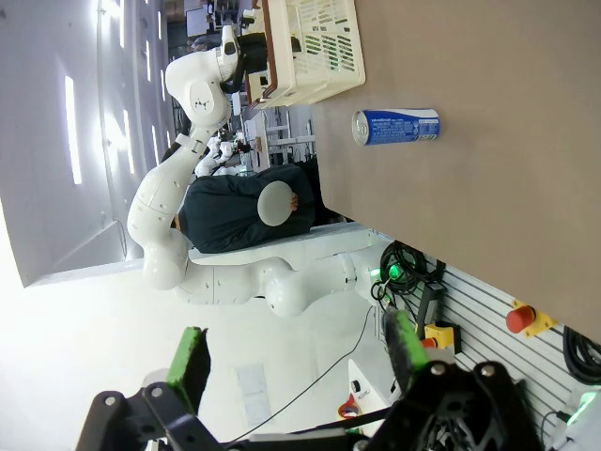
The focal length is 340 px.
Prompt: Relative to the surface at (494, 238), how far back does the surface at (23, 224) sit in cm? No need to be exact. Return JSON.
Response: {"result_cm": 143}

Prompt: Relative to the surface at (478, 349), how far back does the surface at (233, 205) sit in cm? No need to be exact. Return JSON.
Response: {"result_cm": 117}

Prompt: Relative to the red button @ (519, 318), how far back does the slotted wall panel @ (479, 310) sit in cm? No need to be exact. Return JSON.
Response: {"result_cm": 21}

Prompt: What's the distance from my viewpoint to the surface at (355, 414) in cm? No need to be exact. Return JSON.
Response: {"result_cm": 114}

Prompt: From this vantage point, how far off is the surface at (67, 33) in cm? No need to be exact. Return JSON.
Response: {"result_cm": 246}

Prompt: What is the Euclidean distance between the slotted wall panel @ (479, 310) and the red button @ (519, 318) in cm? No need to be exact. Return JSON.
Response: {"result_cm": 22}

